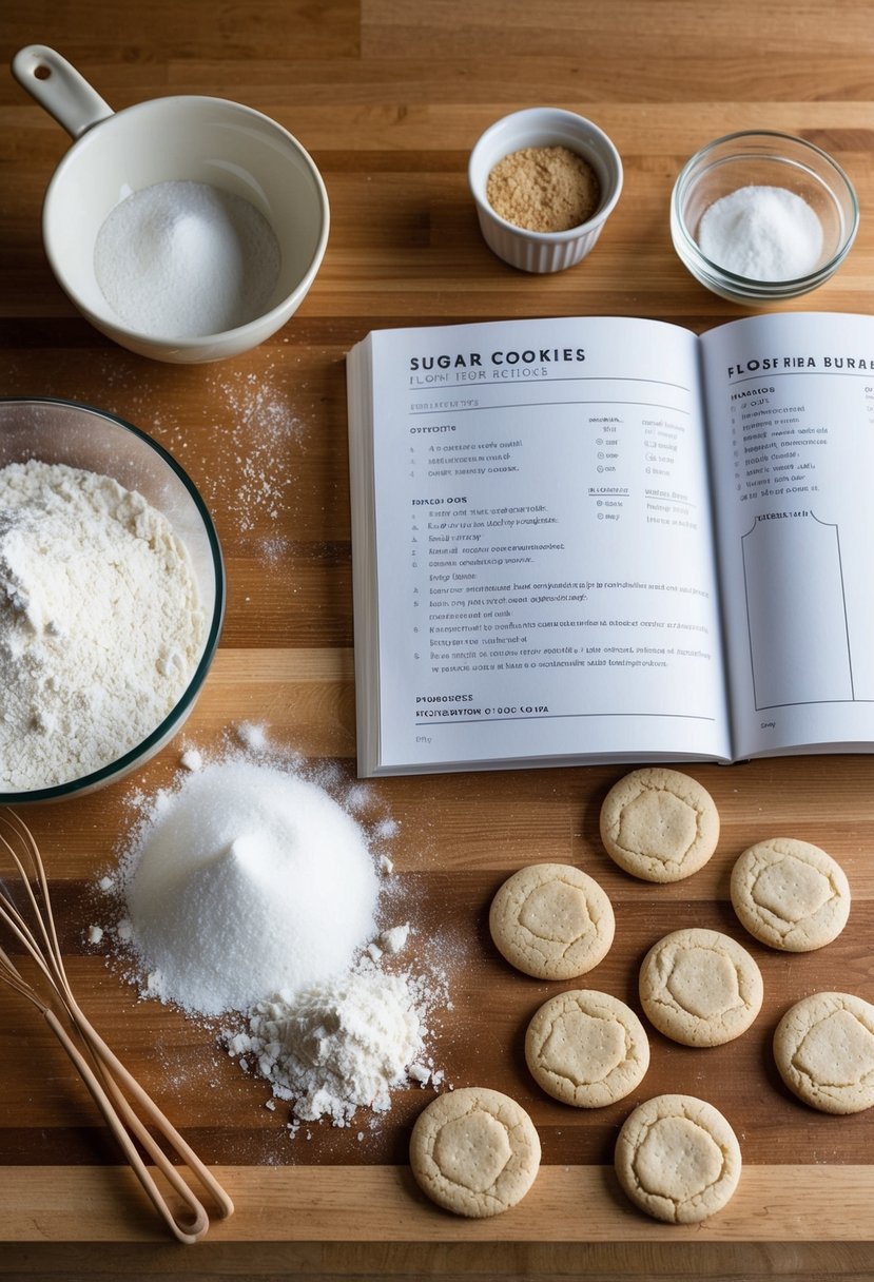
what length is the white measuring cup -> roughly 7.1 inches
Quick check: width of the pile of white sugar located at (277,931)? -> roughly 4.8 inches
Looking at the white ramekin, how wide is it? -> roughly 3.0 inches
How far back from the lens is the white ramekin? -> roughly 34.9 inches
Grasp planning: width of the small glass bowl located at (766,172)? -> roughly 3.5 inches
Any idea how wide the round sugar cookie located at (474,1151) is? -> roughly 2.3 inches
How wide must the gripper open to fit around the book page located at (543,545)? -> roughly 6.4 inches
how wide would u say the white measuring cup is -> roughly 5.1 inches
